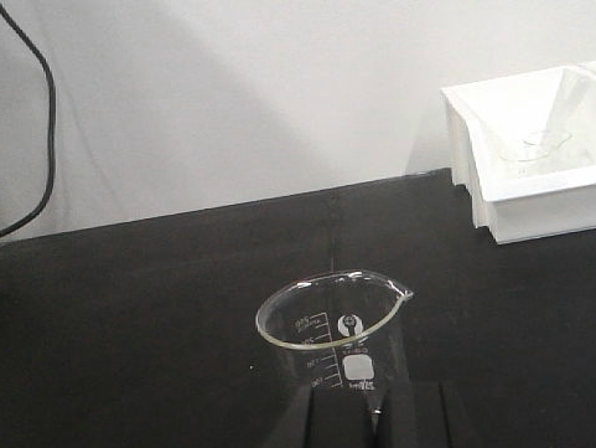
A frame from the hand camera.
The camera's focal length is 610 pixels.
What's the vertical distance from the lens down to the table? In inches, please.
9.7 inches
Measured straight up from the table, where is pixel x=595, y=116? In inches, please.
3.2 inches
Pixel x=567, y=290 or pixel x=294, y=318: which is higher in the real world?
Pixel x=294, y=318
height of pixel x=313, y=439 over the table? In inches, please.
7.2 inches
